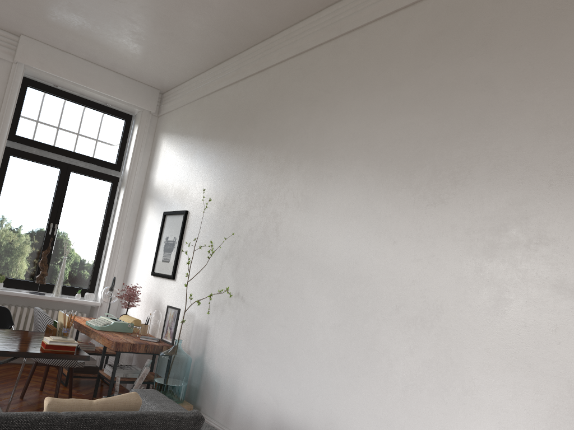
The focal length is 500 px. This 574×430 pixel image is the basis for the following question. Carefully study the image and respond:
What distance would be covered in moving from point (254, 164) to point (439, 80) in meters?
2.10

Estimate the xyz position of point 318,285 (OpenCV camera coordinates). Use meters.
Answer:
(0.24, 0.45, 3.75)

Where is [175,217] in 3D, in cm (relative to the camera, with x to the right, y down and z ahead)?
(-135, -10, 602)

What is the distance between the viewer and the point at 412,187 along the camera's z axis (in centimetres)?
324

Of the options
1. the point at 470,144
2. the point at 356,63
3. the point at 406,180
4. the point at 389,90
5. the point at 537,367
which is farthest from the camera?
the point at 356,63

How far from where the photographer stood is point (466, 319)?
8.99 ft

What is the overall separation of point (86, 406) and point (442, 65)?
2892 mm

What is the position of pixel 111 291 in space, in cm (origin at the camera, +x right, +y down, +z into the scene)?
(-208, 78, 588)

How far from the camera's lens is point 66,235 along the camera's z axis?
6.74 metres

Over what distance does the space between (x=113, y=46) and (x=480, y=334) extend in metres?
5.30

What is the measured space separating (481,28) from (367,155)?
1.09 metres

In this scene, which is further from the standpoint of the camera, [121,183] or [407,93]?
[121,183]

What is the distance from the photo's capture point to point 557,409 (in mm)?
2289

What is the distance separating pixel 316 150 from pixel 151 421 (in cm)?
252

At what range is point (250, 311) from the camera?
4369 millimetres

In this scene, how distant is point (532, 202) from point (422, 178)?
2.47 ft

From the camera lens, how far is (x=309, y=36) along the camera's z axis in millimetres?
4526

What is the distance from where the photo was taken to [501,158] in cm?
279

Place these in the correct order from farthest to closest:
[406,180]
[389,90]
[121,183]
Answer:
1. [121,183]
2. [389,90]
3. [406,180]

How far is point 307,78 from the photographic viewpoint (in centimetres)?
446

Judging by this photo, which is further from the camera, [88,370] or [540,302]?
[88,370]

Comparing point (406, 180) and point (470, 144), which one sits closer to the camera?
point (470, 144)

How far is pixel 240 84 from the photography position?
17.9 ft
